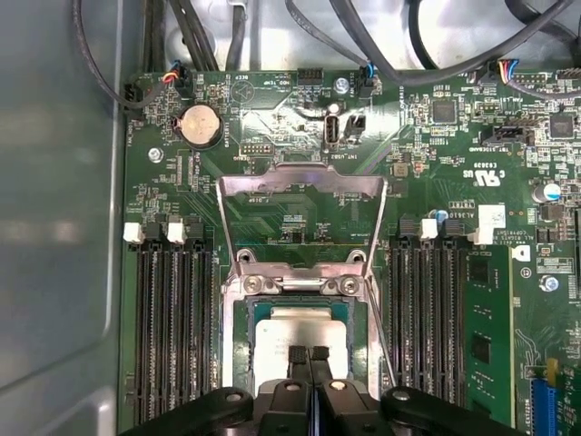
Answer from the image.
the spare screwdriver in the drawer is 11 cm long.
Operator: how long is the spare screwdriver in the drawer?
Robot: 11 cm
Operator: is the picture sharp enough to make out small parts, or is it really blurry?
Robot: fairly sharp, small parts are visible
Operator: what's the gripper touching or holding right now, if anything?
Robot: its closed tips are over the lower part of the silvery square in the socket, but it's hard to tell if they're touching or gripping it.
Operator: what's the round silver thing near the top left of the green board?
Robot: a coin cell battery
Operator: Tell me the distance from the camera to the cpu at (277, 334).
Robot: Around 6.6 inches.
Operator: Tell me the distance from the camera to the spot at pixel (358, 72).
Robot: Around 7.2 inches.
